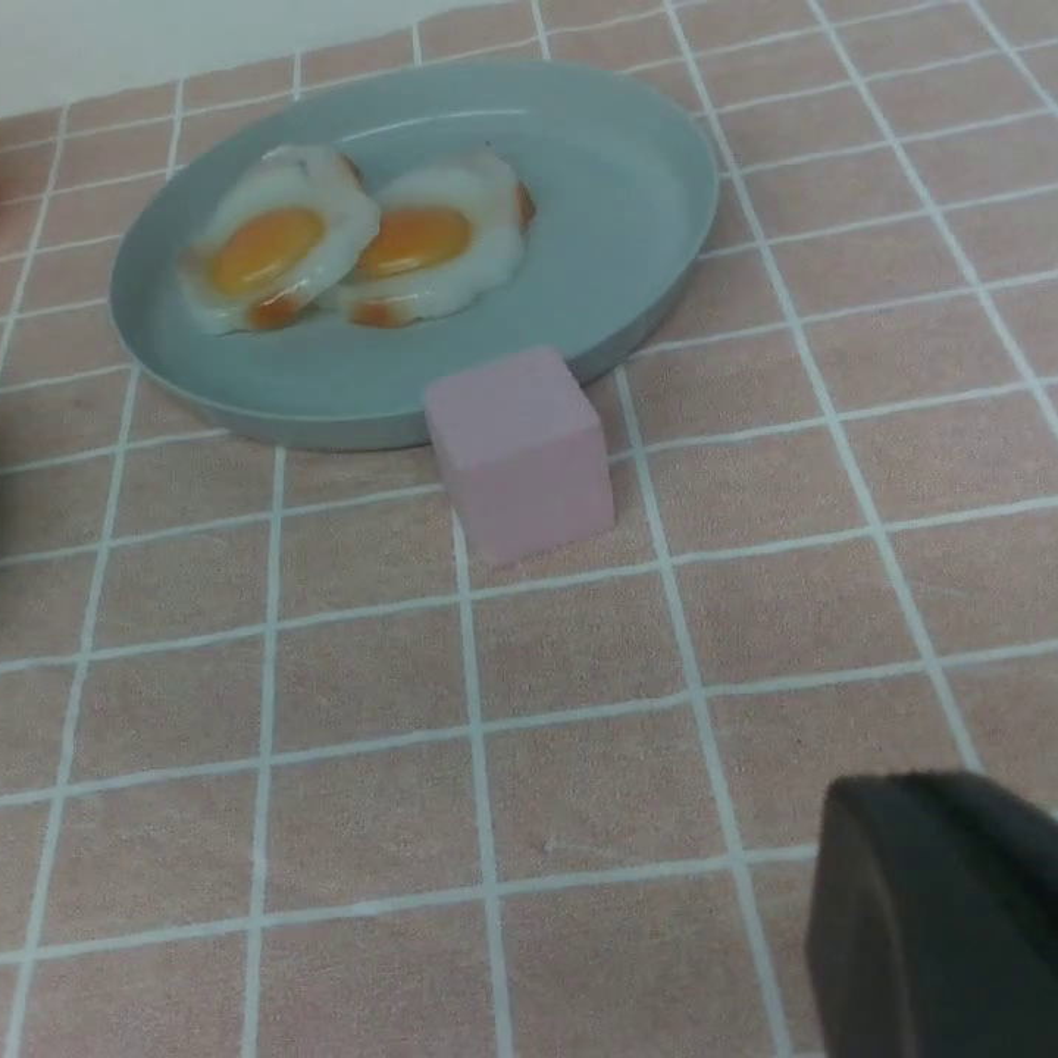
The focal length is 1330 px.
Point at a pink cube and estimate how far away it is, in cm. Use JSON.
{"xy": [520, 447], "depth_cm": 29.9}
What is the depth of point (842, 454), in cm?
32.3
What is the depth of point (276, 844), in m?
0.280
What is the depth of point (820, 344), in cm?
35.2
